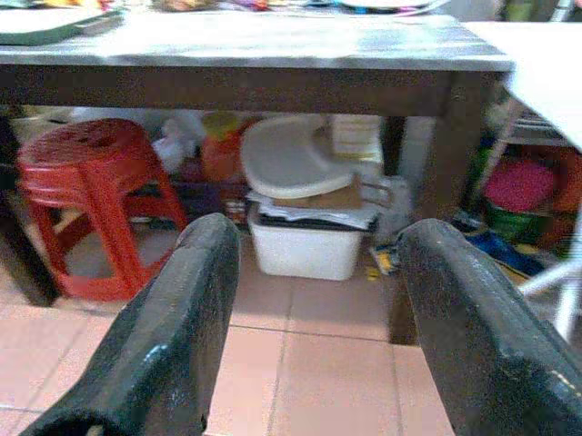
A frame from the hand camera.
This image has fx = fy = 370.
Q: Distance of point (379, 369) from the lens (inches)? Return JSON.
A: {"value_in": 34.8}
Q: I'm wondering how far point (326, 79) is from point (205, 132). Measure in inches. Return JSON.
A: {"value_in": 28.1}
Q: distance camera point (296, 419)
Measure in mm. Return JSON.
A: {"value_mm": 807}
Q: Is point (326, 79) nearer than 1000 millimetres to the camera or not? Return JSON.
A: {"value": true}
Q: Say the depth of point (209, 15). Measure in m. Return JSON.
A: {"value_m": 0.843}
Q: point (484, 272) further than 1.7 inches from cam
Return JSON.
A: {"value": true}
